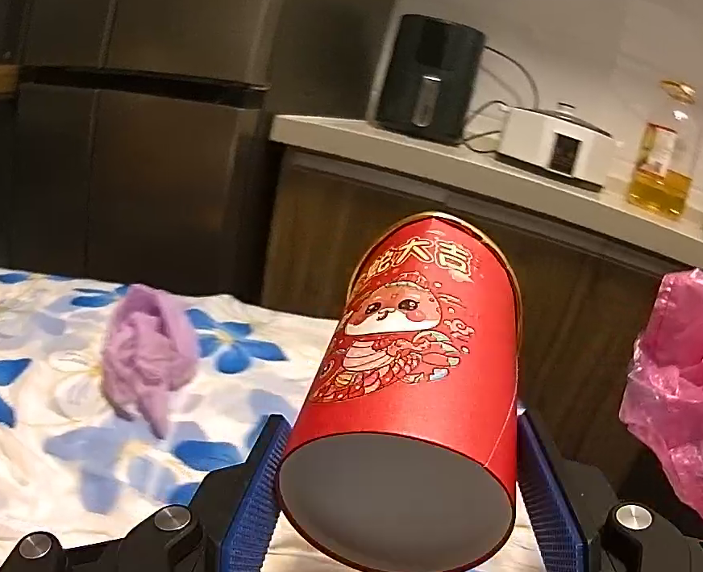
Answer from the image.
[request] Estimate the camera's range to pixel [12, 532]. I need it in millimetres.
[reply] Relative to the camera, pixel [12, 532] sits at a depth of 177 millimetres.
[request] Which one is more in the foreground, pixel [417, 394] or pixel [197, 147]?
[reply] Of pixel [417, 394] and pixel [197, 147], the lower depth value goes to pixel [417, 394].
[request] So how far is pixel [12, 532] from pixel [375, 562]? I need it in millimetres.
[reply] The distance from pixel [12, 532] to pixel [375, 562] is 197 millimetres.
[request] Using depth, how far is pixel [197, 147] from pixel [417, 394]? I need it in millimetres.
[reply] As the crow flies, pixel [197, 147] to pixel [417, 394] is 822 millimetres.
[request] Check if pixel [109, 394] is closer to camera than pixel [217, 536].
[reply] no
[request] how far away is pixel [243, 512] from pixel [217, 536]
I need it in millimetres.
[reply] Pixel [217, 536] and pixel [243, 512] are 8 millimetres apart.
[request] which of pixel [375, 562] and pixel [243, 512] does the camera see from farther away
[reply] Between pixel [243, 512] and pixel [375, 562], the one that lies farther from the camera is pixel [375, 562].
